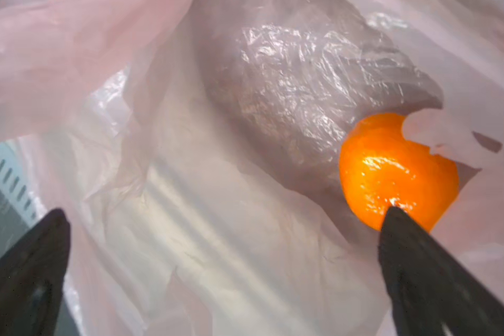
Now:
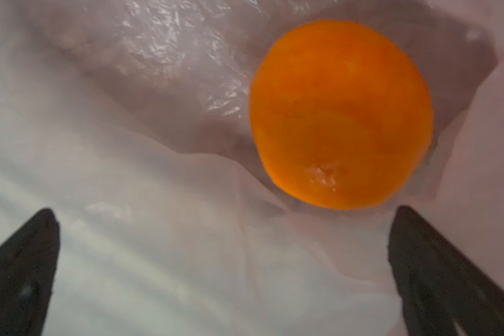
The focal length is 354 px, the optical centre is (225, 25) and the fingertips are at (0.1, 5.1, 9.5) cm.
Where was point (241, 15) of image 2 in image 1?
[337, 101]
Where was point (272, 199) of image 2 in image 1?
[345, 236]
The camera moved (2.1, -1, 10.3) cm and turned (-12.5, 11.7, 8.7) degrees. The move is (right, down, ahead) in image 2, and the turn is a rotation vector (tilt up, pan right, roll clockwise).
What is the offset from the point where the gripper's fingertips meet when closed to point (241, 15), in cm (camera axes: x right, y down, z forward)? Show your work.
In image 1: (337, 101)
Lens distortion: small
Corrected for the turn = (337, 101) rotated by (12.5, -11.7, -8.7) degrees = (264, 10)
Shift in x = 264 - 241 = 23 px
Pixels from centre = 264 - 225 = 39 px
Depth = (focal length * move right - pixels from centre * move ahead) / shift = (354 * 2.1 - 39 * 10.3) / 23 = (743.4 - 401.7) / 23 = 341.7 / 23 = 14.9 cm
Right of the camera = (x - centre x) * depth / focal length = (241 - 225) * 14.9 / 354 = 0.7 cm
Down from the camera = (y - centre y) * depth / focal length = (15 - 25) * 14.9 / 354 = -0.4 cm
From the fingertips = (right, down, depth) - fingertips = (0.7, -0.4, 14.9) - (0.1, 5.1, 9.5) = (0.6, -5.5, 5.4) cm
Is that point where the fingertips would close? no
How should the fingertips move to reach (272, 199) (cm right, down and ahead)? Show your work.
In image 1: (345, 236)
Lens distortion: small, but non-square pixels can throw off triangulation
Depth by eye: about 16.5 cm
Right of the camera: about 2.2 cm
Down from the camera: about 7.6 cm
From the fingertips = (right, down, depth) - fingertips = (2.2, 7.6, 16.5) - (0.1, 5.1, 9.5) = (2.1, 2.5, 7.0) cm
Is that point where the fingertips would close? no
